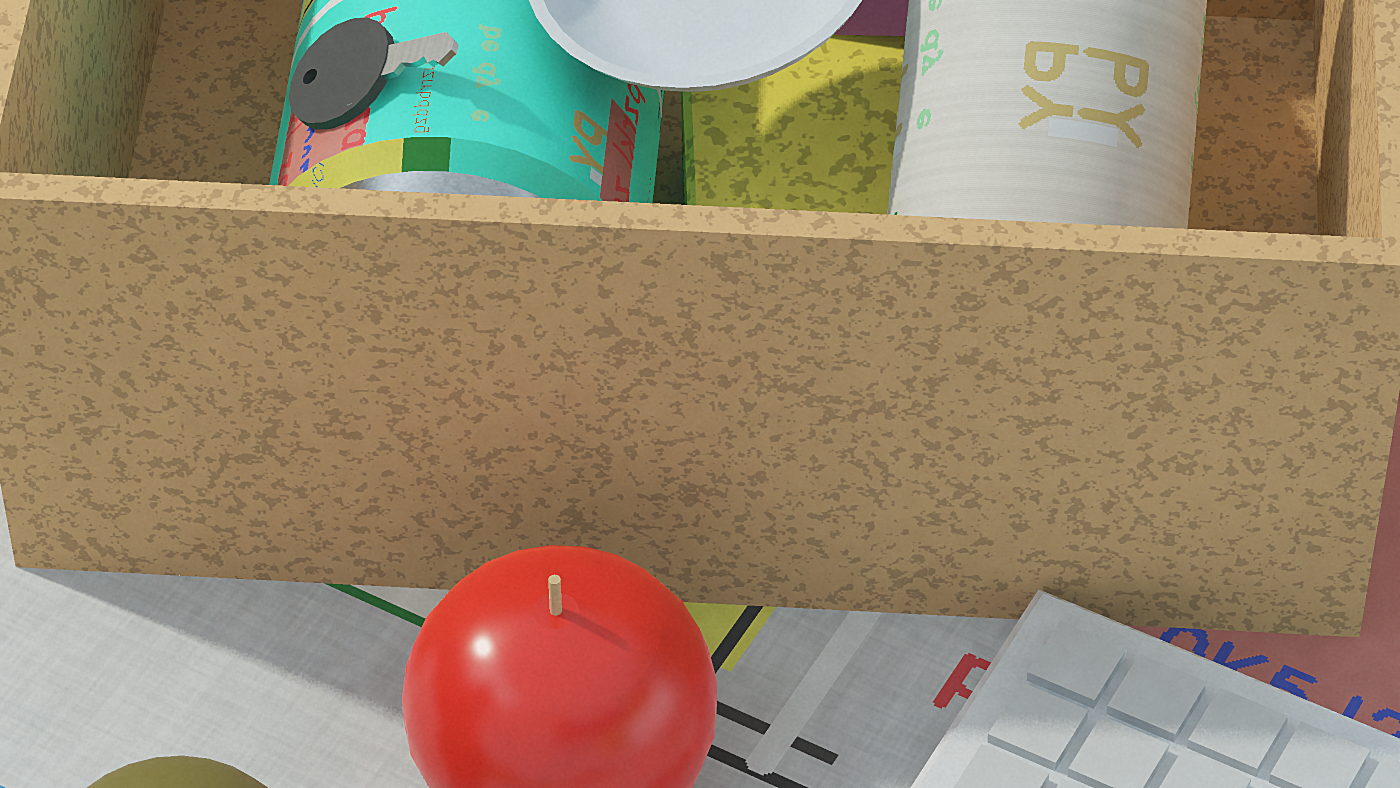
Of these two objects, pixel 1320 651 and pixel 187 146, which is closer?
pixel 1320 651

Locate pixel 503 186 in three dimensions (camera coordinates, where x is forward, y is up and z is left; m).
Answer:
(0.996, 0.045, 0.042)

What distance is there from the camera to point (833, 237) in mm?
935

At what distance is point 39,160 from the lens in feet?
3.284

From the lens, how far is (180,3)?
1.150 metres

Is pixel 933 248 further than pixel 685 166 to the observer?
No

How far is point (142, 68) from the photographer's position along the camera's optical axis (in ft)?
3.682

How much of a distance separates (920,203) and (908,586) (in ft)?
0.281

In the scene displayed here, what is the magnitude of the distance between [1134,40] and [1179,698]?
14.2cm

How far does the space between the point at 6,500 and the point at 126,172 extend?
12.0 cm

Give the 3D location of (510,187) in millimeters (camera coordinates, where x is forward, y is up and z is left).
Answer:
(997, 45, 41)

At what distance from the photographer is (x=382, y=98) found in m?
1.009

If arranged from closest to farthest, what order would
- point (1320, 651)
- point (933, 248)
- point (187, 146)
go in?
point (933, 248)
point (1320, 651)
point (187, 146)

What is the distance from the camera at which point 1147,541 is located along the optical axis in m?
0.999

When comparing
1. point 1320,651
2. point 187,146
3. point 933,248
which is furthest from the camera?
point 187,146

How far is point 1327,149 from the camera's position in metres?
1.081

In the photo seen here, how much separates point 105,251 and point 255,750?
0.119 meters

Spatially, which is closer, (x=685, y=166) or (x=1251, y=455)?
(x=1251, y=455)

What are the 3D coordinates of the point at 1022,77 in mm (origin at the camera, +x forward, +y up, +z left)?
(993, 68, -69)

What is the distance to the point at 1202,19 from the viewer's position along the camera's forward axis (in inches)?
40.18

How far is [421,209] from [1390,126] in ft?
0.660

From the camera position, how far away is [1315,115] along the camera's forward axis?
1121 mm

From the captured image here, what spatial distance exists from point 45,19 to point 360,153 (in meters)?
0.074
